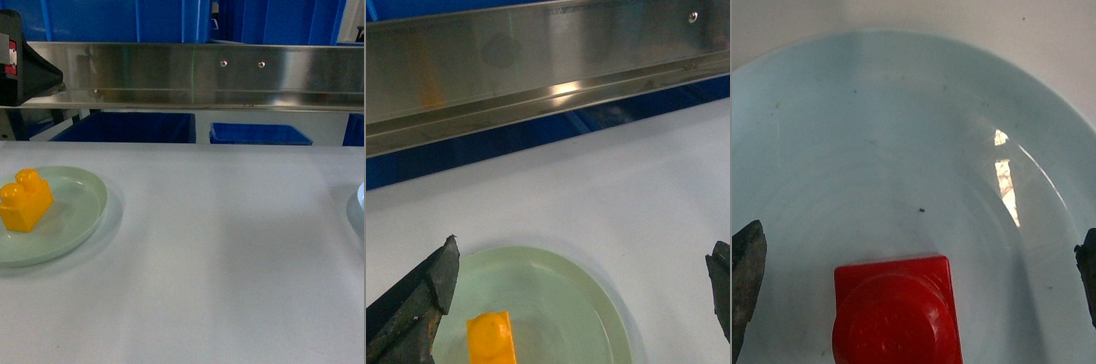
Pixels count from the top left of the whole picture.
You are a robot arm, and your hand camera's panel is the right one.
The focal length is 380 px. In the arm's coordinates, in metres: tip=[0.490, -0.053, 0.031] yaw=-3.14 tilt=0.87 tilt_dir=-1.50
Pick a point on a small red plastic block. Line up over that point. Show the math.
Small red plastic block: pixel (897, 313)
Where the gripper would land: (922, 245)
Error right in the picture ≈ -0.005 m
Error up in the picture ≈ -0.019 m
Picture right, in the arm's axes = (cos(yaw), sin(yaw)) = (cos(-3.14), sin(-3.14)) = (-1.000, -0.002)
Picture up, in the arm's axes = (-sin(yaw), cos(yaw)) = (0.002, -1.000)
Move = error right · picture right + error up · picture up = -0.005 · (-1.000, -0.002) + (-0.019) · (0.002, -1.000) = (0.005, 0.019) m
Goal = tip + move = (0.490, -0.053) + (0.005, 0.019) = (0.495, -0.034) m
Distance to move = √(0.005² + 0.019²) = 0.01965 m
Lined up to begin with (within 0.02 m)? 0.01965 < 0.02, so yes
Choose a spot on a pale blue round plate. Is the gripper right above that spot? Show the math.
Pale blue round plate: pixel (863, 133)
Where the gripper would land: (922, 245)
Error right in the picture ≈ -0.022 m
Error up in the picture ≈ 0.041 m
Picture right, in the arm's axes = (cos(yaw), sin(yaw)) = (cos(-3.14), sin(-3.14)) = (-1.000, -0.002)
Picture up, in the arm's axes = (-sin(yaw), cos(yaw)) = (0.002, -1.000)
Move = error right · picture right + error up · picture up = -0.022 · (-1.000, -0.002) + 0.041 · (0.002, -1.000) = (0.022, -0.041) m
Goal = tip + move = (0.490, -0.053) + (0.022, -0.041) = (0.512, -0.094) m
Distance to move = √(0.022² + (-0.041)²) = 0.047 m
Lined up (within 0.02 m)? 0.047 ≥ 0.02, so no
